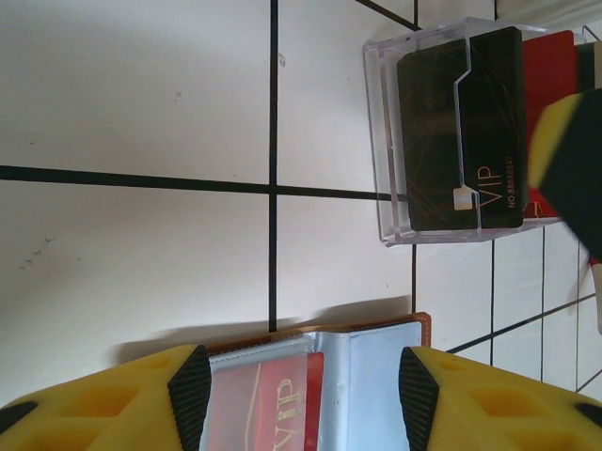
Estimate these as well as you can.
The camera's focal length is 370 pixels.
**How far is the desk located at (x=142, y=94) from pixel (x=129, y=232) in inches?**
Around 1.8 inches.

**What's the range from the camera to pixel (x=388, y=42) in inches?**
Looks like 7.9 inches.

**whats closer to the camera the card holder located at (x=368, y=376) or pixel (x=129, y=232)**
Pixel (x=129, y=232).

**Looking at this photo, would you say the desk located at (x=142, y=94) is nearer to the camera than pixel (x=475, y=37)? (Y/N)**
Y

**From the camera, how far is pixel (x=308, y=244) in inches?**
About 6.7 inches.

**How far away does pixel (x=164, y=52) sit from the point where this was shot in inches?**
It's about 5.1 inches away.

